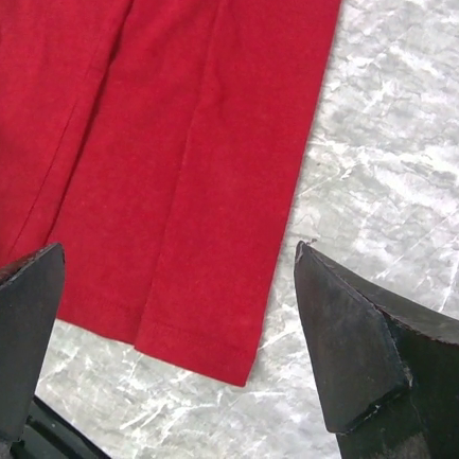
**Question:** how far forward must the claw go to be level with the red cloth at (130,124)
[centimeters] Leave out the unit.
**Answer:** 17.3

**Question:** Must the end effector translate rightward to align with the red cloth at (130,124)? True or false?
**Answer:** false

